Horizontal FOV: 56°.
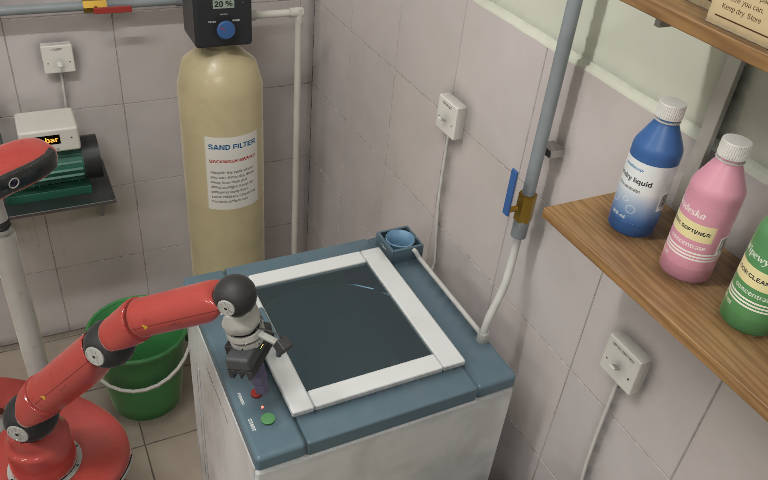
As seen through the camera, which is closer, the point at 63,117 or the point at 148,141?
the point at 63,117

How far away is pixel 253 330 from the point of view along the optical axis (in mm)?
1305

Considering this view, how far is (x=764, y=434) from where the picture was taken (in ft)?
3.70

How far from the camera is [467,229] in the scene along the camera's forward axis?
182.2 centimetres

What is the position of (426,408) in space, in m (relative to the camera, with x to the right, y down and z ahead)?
(0.086, 0.340, 1.466)

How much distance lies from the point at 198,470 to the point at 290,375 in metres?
1.04

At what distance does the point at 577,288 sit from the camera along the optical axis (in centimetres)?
147.3

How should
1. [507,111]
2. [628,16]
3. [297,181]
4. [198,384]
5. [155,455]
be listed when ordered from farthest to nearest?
[297,181] → [155,455] → [198,384] → [507,111] → [628,16]

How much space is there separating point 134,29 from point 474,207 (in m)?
1.23

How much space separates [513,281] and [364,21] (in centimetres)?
92.8

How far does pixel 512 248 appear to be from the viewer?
154.7cm

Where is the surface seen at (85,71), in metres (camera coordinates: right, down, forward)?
(-0.918, -0.518, 2.235)

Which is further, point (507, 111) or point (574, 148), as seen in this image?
point (507, 111)

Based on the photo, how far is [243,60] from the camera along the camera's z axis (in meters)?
2.14

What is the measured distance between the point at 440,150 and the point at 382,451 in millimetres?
779

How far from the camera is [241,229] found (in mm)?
2403

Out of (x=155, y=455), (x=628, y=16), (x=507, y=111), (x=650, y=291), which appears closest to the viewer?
(x=650, y=291)

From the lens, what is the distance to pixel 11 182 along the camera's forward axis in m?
1.45

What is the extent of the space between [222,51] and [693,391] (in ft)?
5.07

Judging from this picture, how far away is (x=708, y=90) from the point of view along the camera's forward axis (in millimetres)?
1112

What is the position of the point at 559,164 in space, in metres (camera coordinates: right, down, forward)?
(0.350, -0.150, 1.448)

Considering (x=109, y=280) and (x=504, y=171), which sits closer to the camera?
(x=504, y=171)

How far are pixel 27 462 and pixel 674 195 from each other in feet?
4.84
